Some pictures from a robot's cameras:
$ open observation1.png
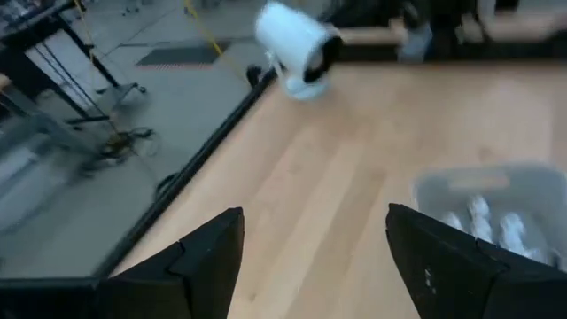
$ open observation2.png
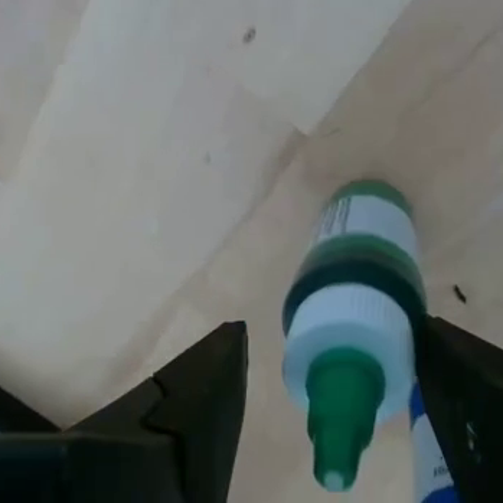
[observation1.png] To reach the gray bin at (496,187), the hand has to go right.
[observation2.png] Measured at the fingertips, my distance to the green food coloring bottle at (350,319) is 1.9cm.
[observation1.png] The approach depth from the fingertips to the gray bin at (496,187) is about 19.5cm.
